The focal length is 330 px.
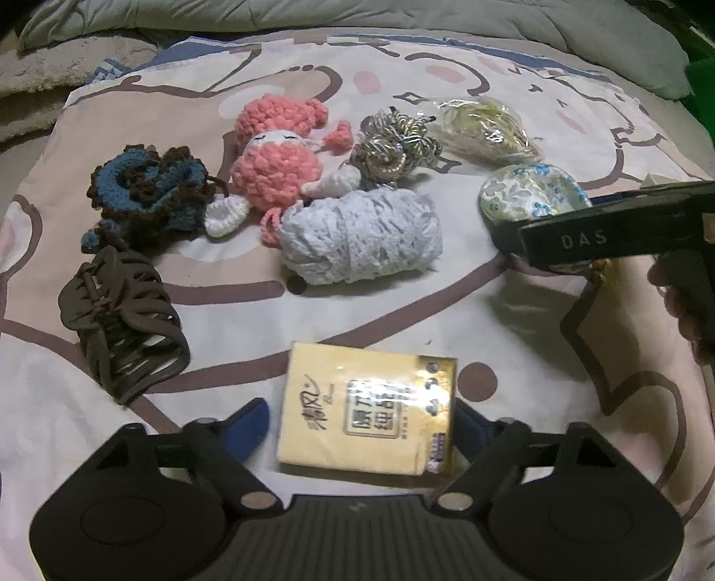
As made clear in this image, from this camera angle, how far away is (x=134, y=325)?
13.1 cm

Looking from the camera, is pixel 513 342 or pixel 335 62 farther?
pixel 335 62

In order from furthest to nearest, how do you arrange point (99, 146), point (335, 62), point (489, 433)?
point (335, 62) > point (99, 146) > point (489, 433)

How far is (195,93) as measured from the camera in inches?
10.25

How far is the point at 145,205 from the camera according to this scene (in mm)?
153

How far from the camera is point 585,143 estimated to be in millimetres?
273

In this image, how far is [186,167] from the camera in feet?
0.550

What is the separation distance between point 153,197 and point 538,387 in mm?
236

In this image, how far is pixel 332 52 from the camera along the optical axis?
282 millimetres

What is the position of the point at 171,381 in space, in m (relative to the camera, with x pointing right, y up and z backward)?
(-0.097, -0.029, -0.153)

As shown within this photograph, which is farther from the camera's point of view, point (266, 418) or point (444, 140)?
point (444, 140)

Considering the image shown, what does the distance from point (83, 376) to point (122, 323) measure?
0.055m

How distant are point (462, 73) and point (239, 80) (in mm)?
254

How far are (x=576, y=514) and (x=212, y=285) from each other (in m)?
0.187

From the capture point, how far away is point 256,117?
192mm

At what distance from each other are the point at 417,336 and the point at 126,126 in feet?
1.129

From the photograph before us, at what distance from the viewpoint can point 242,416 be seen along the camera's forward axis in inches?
4.62

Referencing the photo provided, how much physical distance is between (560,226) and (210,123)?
0.941ft

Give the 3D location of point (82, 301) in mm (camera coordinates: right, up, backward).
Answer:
(-138, 13, -125)

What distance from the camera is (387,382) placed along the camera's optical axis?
0.132m

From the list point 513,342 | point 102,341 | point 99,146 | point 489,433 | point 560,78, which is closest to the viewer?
point 489,433

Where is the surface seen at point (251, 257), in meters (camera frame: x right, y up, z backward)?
(-0.060, 0.040, -0.182)

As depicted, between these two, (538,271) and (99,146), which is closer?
(538,271)
